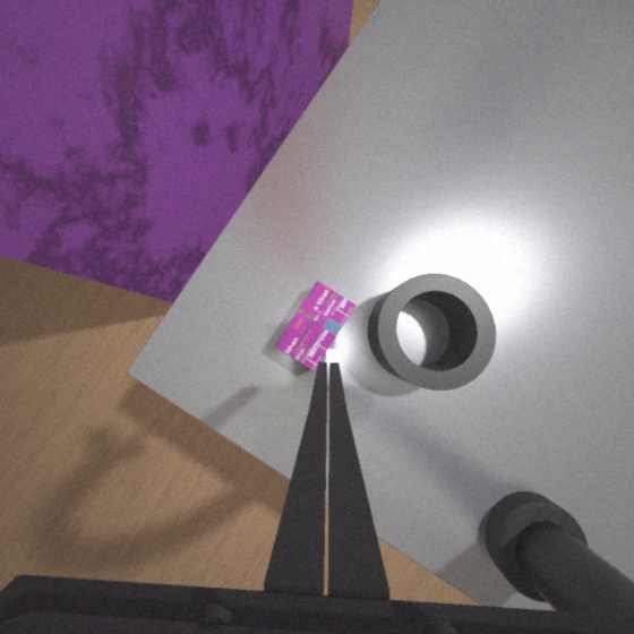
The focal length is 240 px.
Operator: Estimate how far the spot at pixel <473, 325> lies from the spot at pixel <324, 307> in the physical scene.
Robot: 14.5 centimetres
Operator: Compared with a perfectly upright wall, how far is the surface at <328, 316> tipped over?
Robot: 90°
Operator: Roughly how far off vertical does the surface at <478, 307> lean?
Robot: 89°
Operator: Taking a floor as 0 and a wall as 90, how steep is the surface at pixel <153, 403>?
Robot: 0°
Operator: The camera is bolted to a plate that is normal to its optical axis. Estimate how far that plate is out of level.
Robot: 6°
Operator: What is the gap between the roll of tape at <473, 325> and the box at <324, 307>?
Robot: 2.2 centimetres
